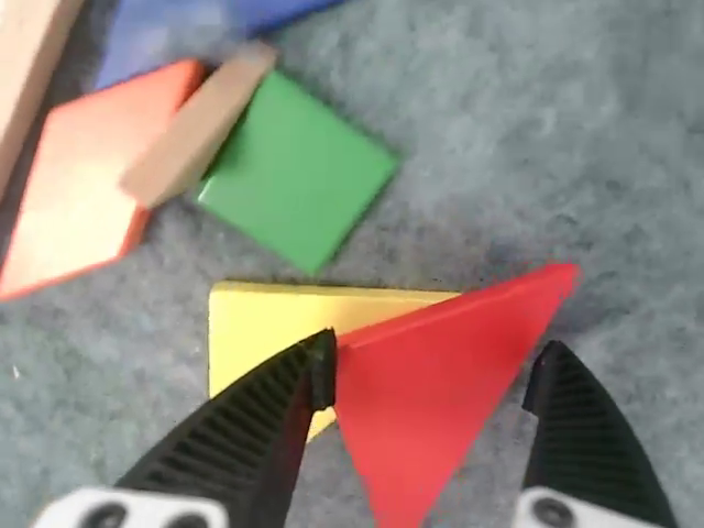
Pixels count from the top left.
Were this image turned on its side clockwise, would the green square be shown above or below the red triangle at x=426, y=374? Above.
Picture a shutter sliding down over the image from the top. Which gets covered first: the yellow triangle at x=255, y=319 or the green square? The green square.
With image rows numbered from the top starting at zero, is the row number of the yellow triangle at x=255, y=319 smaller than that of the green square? No.
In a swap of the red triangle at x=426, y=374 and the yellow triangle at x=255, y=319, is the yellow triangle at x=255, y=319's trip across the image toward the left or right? Right.
